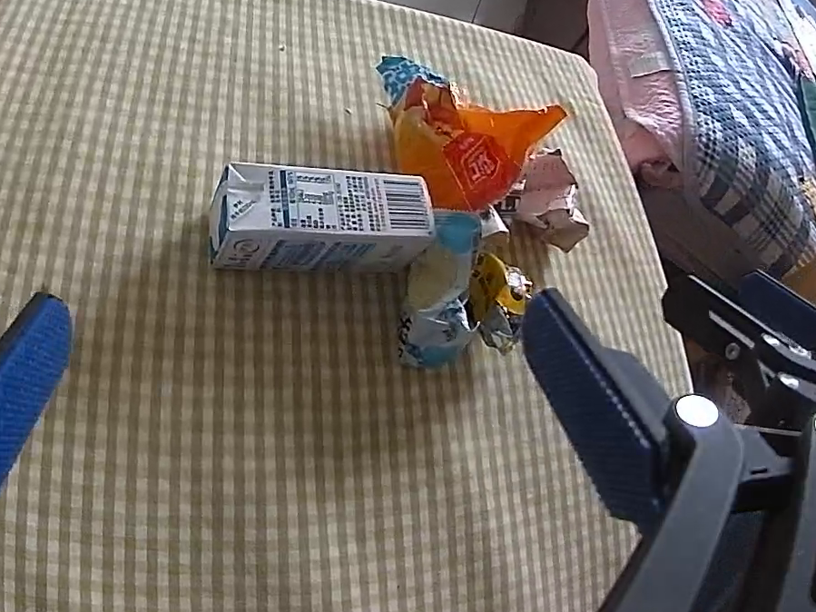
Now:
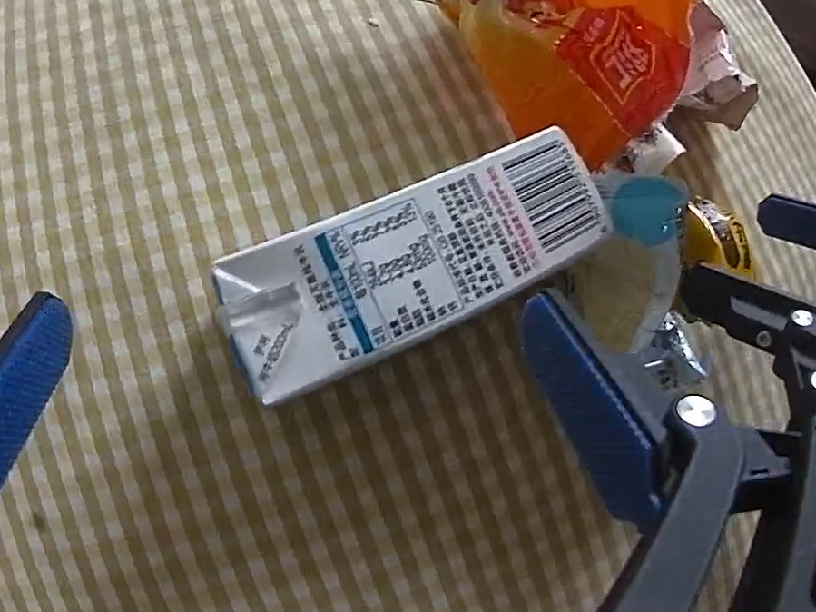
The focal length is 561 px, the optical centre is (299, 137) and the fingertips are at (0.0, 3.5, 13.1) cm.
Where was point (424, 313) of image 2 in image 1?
[319, 223]
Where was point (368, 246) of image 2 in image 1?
[303, 184]
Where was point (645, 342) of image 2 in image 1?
[439, 308]
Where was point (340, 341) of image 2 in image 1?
[275, 217]
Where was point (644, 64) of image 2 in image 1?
[490, 170]
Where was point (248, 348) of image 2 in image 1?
[231, 202]
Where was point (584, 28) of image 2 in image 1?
[461, 141]
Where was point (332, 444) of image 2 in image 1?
[241, 307]
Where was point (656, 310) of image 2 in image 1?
[451, 294]
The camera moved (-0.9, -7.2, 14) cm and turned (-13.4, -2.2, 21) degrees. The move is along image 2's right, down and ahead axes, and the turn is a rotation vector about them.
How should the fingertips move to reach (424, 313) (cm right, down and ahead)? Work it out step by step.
Match in image 1: (319, 223)
Lens distortion: small
Without the rotation = (319, 223) rotated by (13.4, 2.2, -21) degrees = (346, 77)
Shift in y = 77 - 313 = -236 px
Pixels from centre = 77 - 137 = -60 px
Depth = (focal length * move down - pixels from centre * move ahead) / shift = (561 * (-7.2) - (-60) * 14) / (-236) = (-4039.2 - (-840)) / (-236) = -3199.2 / (-236) = 13.6 cm
Right of the camera ≈ 3.2 cm
Down from the camera ≈ 4.5 cm
From the fingertips = (right, down, depth) - fingertips = (3.2, 4.5, 13.6) - (0.0, 3.5, 13.1) = (3.2, 1.0, 0.5) cm
Between the fingers? maybe
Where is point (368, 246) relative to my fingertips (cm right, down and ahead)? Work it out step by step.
Match in image 1: (303, 184)
Lens distortion: small
Without the rotation = (303, 184) rotated by (13.4, 2.2, -21) degrees = (317, 46)
Shift in y = 46 - 246 = -200 px
Pixels from centre = 46 - 137 = -91 px
Depth = (focal length * move down - pixels from centre * move ahead) / shift = (561 * (-7.2) - (-91) * 14) / (-200) = (-4039.2 - (-1274)) / (-200) = -2765.2 / (-200) = 13.8 cm
Right of the camera = (x - centre x) * depth / focal length = (368 - 299) * 13.8 / 561 = 1.7 cm
Down from the camera = (y - centre y) * depth / focal length = (246 - 137) * 13.8 / 561 = 2.7 cm
From the fingertips = (right, down, depth) - fingertips = (1.7, 2.7, 13.8) - (0.0, 3.5, 13.1) = (1.7, -0.8, 0.7) cm
Between the fingers? maybe
